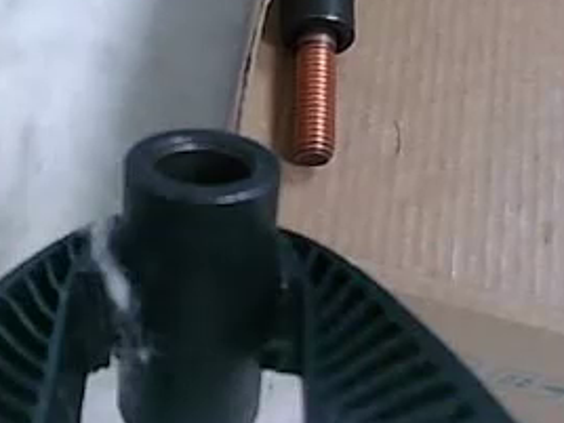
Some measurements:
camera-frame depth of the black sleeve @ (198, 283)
11.5 cm
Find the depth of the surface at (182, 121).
22.4 cm
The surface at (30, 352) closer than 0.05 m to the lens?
no
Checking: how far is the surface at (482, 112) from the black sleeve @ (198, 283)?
14.7 cm
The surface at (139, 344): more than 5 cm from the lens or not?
yes
